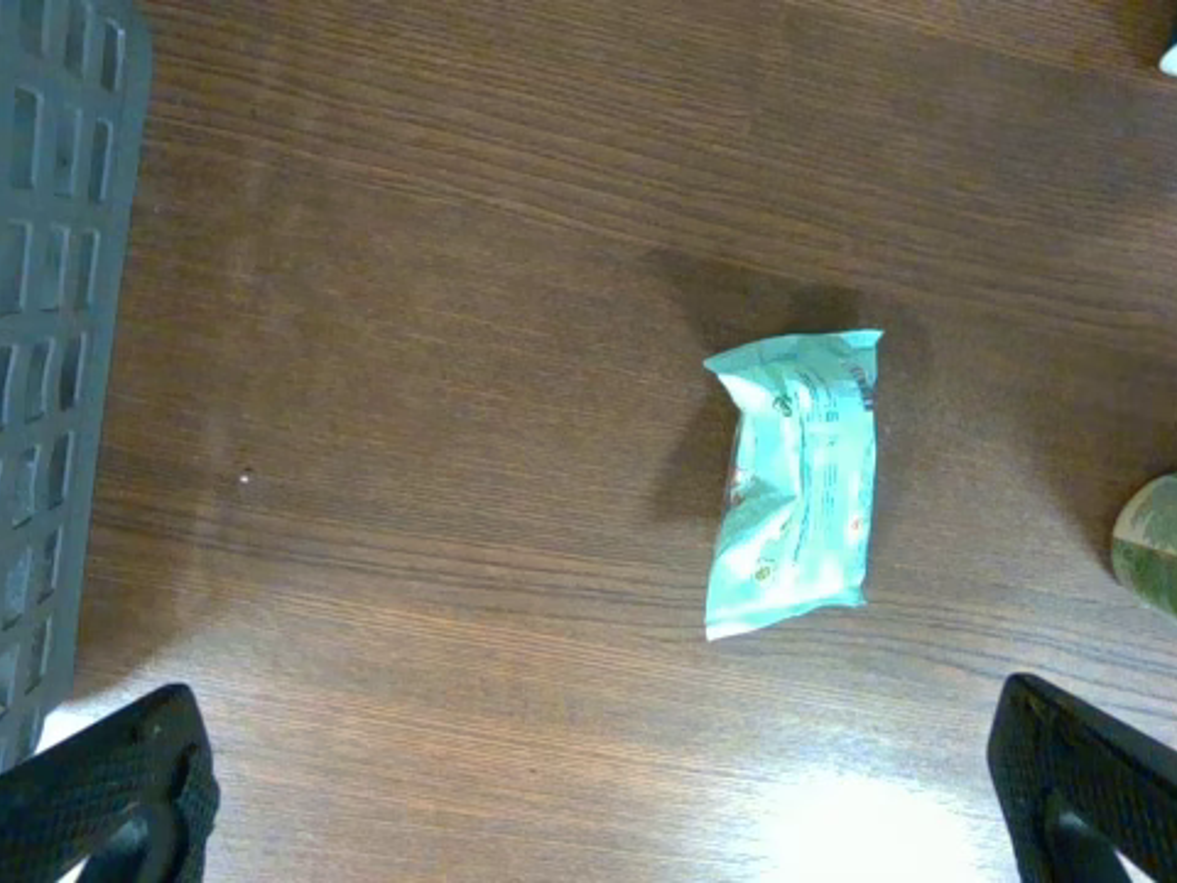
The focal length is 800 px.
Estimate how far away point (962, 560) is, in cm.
36.4
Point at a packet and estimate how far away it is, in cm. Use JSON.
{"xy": [795, 378], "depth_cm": 29.7}
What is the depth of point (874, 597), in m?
0.365
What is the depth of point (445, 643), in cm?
35.9
